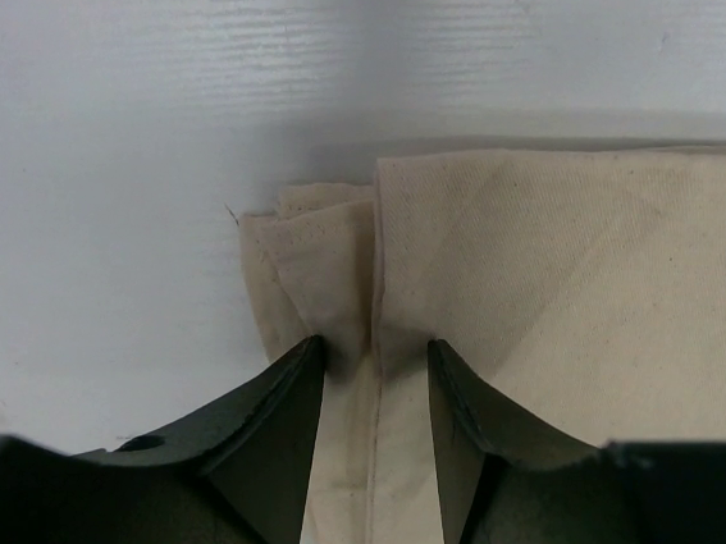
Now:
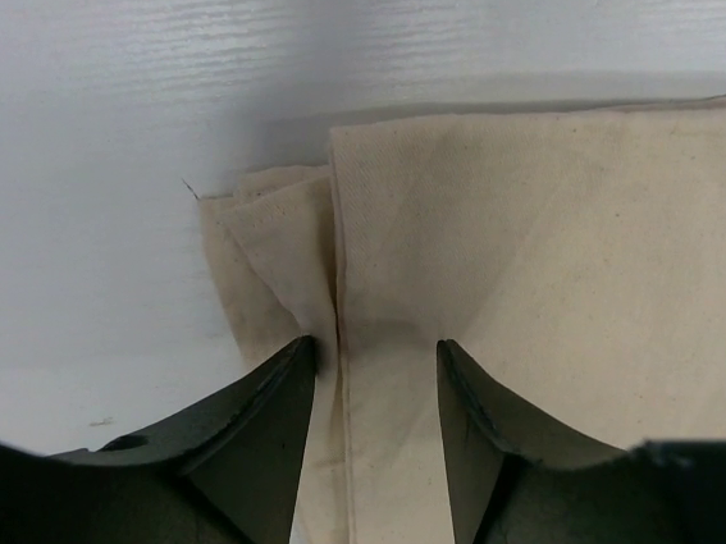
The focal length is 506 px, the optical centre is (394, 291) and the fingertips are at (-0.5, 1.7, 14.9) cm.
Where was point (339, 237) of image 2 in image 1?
[378, 265]
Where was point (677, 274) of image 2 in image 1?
out of view
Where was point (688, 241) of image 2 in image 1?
out of view
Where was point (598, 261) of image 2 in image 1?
[647, 305]
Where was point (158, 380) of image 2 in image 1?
[185, 395]
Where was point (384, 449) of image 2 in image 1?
[408, 480]
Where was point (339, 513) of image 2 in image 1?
[355, 541]
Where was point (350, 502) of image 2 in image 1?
[368, 531]
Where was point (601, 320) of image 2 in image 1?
[645, 369]
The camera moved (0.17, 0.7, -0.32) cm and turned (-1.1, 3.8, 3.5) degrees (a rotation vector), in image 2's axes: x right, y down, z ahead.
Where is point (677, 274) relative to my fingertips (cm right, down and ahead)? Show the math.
Match in image 1: out of view, so can't triangulate
Depth by eye: about 16.0 cm
Right of the camera: about 9.1 cm
Down from the camera: about -0.5 cm
Offset = (right, down, depth) - fingertips = (9.1, -0.5, 16.0) - (-0.5, 1.7, 14.9) = (9.6, -2.2, 1.1) cm
Between the fingers? no
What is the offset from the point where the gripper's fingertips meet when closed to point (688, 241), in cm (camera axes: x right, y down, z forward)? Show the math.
Match in image 1: out of view, so can't triangulate
Depth by eye: about 15.5 cm
Right of the camera = (x - centre x) * depth / focal length = (688 - 394) * 15.5 / 506 = 9.0 cm
Down from the camera = (y - centre y) * depth / focal length = (241 - 291) * 15.5 / 506 = -1.5 cm
Offset = (right, down, depth) - fingertips = (9.0, -1.5, 15.5) - (-0.5, 1.7, 14.9) = (9.5, -3.2, 0.6) cm
Between the fingers? no
